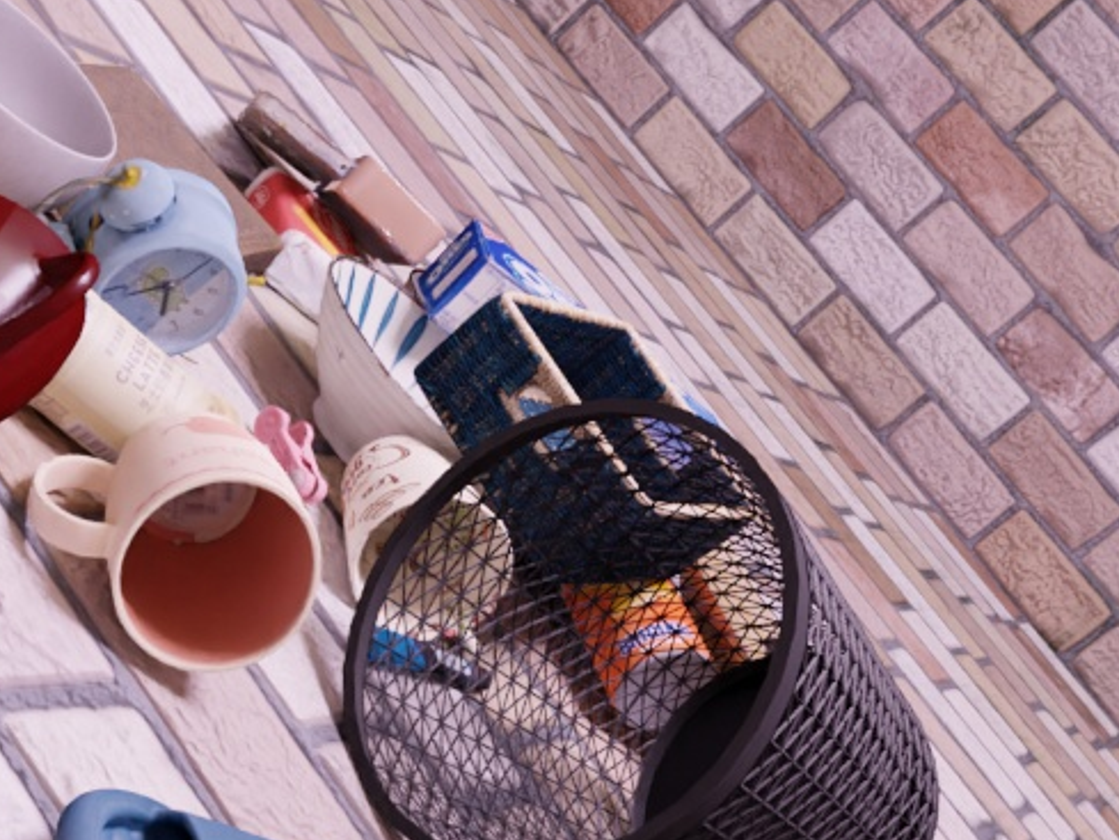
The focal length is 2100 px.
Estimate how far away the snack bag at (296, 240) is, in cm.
133.5
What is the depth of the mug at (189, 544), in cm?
84.9
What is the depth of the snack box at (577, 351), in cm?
128.5
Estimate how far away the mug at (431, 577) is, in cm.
108.1
